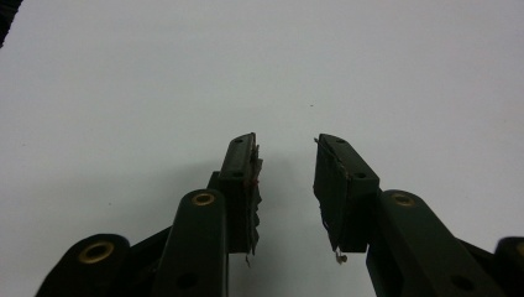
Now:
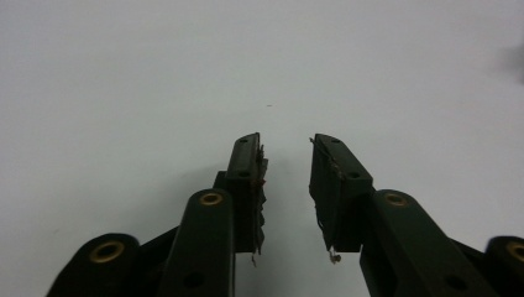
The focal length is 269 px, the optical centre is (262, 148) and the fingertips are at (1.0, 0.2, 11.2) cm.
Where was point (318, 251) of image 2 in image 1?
[325, 251]
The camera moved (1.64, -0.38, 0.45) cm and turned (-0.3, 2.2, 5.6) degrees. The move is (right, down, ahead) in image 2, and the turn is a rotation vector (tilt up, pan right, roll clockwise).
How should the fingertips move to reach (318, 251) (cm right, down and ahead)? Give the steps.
Same point in image 1: (325, 251)
Lens distortion: small
Corrected for the turn = (325, 251) rotated by (0.3, -2.2, -5.6) degrees = (324, 242)
Shift in y = 242 − 251 = -9 px, too small to triangulate
Estimated depth ≈ 12.7 cm
Right of the camera = (x − centre x) × depth ÷ focal length = (318 − 262) × 12.7 ÷ 269 = 2.6 cm
Down from the camera = (y − centre y) × depth ÷ focal length = (251 − 148) × 12.7 ÷ 269 = 4.9 cm
From the fingertips = (right, down, depth) − fingertips = (2.6, 4.9, 12.7) − (1.0, 0.2, 11.2) = (1.6, 4.7, 1.5) cm
Would closing now pinch that exact spot? no
